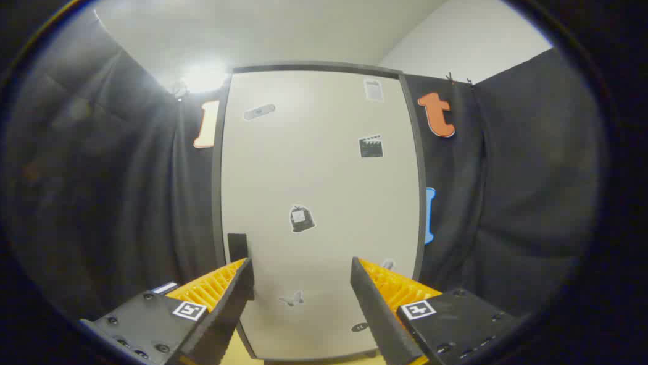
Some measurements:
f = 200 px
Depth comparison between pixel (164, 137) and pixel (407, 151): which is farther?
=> pixel (164, 137)
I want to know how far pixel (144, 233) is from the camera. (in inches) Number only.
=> 23.1
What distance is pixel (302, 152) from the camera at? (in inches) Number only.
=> 11.7
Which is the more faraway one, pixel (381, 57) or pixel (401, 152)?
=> pixel (381, 57)
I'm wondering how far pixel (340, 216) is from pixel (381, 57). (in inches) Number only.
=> 98.0
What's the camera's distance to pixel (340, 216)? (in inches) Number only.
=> 11.5
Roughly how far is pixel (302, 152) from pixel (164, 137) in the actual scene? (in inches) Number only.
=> 37.3
